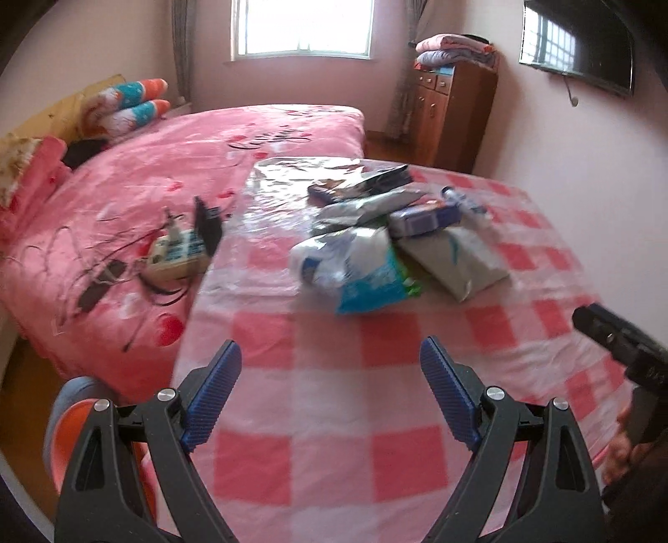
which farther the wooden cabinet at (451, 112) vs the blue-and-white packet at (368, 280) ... The wooden cabinet.
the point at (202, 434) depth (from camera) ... 6.5 centimeters.
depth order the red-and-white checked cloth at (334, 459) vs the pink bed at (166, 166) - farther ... The pink bed.
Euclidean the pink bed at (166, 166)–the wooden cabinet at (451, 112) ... 153.3 centimeters.
